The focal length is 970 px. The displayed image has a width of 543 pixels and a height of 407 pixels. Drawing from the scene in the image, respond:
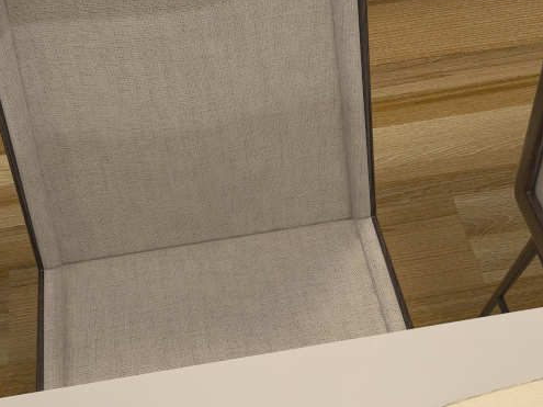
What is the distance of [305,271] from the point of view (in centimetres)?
110

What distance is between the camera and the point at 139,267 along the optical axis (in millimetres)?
1121

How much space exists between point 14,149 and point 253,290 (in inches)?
11.9

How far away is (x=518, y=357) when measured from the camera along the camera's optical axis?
0.68 m

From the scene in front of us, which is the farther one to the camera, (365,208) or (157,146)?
(365,208)

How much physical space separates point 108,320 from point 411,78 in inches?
42.4

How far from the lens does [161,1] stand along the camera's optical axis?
0.90m

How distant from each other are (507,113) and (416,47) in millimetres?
257

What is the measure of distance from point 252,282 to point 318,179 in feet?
0.45

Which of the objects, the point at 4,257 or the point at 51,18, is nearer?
the point at 51,18

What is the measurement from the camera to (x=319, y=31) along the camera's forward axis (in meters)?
0.96

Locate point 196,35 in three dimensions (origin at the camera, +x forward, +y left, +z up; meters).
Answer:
(0.93, 0.07, 0.16)

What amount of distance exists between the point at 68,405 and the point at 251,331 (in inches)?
15.4

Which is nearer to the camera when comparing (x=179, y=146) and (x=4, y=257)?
(x=179, y=146)

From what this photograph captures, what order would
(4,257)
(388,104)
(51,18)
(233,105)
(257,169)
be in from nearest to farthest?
(51,18), (233,105), (257,169), (4,257), (388,104)

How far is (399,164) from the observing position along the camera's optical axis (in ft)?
5.96

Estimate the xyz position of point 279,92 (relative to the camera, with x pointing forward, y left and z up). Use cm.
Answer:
(100, -1, 11)

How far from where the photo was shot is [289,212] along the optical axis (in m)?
1.13

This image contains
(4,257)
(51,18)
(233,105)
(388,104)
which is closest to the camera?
(51,18)

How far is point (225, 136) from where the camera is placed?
3.34 feet

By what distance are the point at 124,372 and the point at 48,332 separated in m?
0.10

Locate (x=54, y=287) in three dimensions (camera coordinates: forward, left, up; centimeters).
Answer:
(109, 24, -9)

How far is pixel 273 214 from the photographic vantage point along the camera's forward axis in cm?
113
